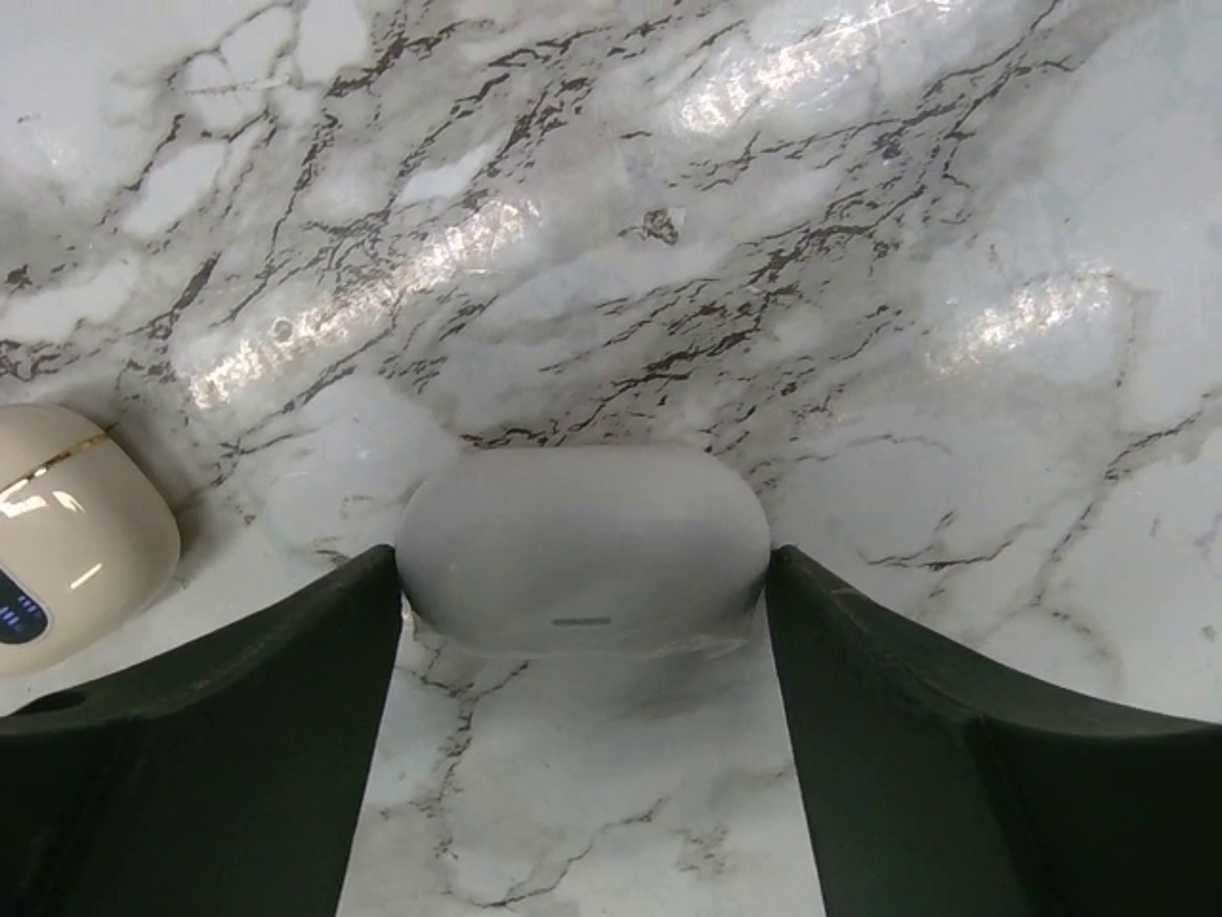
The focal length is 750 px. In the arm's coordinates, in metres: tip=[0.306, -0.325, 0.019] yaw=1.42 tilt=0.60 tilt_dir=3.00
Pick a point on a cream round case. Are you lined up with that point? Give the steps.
Cream round case: pixel (67, 535)
Going straight down, the gripper lands at: (584, 561)
Error right in the picture ≈ -0.089 m
Error up in the picture ≈ 0.013 m
Picture right, in the arm's axes = (cos(yaw), sin(yaw)) = (cos(1.42), sin(1.42)) = (0.150, 0.989)
Picture up, in the arm's axes = (-sin(yaw), cos(yaw)) = (-0.989, 0.150)
Move = error right · picture right + error up · picture up = -0.089 · (0.150, 0.989) + 0.013 · (-0.989, 0.150) = (-0.026, -0.086) m
Target = tip + move = (0.306, -0.325) + (-0.026, -0.086) = (0.280, -0.411) m
Length of the move = √((-0.026)² + (-0.086)²) = 0.090 m
Lined up (within 0.02 m)? 0.090 ≥ 0.02, so no
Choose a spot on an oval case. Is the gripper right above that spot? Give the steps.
Oval case: pixel (583, 551)
Going straight down, the gripper lands at: (584, 561)
Error right in the picture ≈ 0.000 m
Error up in the picture ≈ 0.010 m
Picture right, in the arm's axes = (cos(yaw), sin(yaw)) = (cos(1.42), sin(1.42)) = (0.150, 0.989)
Picture up, in the arm's axes = (-sin(yaw), cos(yaw)) = (-0.989, 0.150)
Move = error right · picture right + error up · picture up = 0.000 · (0.150, 0.989) + 0.010 · (-0.989, 0.150) = (-0.010, 0.002) m
Target = tip + move = (0.306, -0.325) + (-0.010, 0.002) = (0.296, -0.323) m
Length of the move = √((-0.010)² + 0.002²) = 0.010 m
Lined up (within 0.02 m)? 0.010 < 0.02, so yes
